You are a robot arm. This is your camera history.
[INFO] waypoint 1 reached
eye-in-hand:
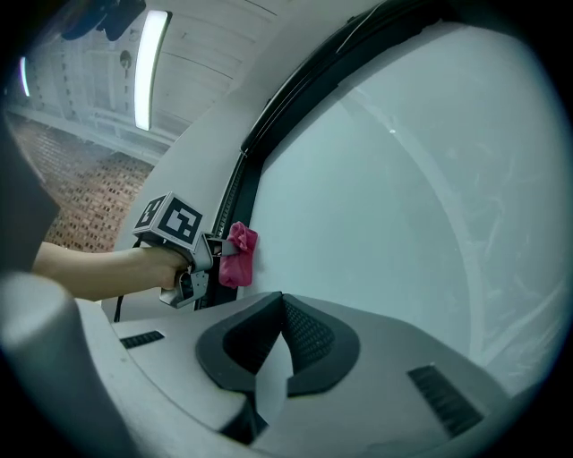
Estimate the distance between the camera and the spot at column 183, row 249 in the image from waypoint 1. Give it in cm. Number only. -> 16
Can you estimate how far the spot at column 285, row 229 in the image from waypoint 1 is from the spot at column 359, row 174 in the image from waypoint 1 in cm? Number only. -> 15
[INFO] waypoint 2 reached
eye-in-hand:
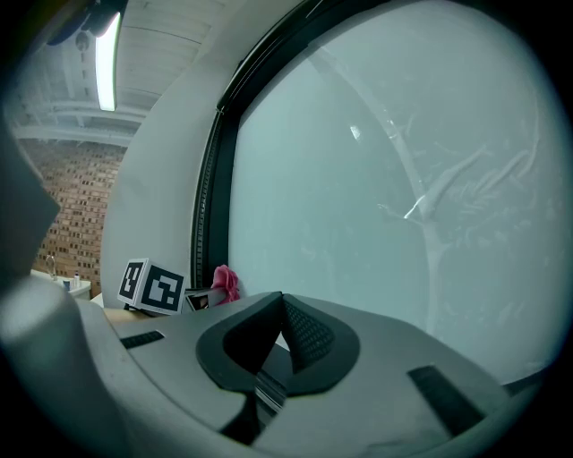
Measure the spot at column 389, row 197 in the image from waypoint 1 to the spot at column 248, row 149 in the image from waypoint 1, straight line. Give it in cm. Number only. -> 52
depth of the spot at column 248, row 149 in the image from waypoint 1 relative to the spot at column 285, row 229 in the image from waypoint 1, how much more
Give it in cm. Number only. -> 23
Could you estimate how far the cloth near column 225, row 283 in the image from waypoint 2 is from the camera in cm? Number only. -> 27
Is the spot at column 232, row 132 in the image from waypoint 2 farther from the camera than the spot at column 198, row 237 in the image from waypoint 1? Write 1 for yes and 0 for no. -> 1
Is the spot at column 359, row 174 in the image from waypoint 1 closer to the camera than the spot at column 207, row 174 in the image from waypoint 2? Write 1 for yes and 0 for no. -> 1
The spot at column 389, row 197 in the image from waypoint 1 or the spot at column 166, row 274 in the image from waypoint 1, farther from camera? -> spot at column 166, row 274 in the image from waypoint 1
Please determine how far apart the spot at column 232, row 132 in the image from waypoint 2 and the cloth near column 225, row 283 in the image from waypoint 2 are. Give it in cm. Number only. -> 54
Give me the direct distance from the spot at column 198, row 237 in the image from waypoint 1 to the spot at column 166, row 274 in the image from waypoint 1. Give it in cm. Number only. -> 7
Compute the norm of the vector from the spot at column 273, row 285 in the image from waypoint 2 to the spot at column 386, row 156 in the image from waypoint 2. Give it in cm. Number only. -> 23
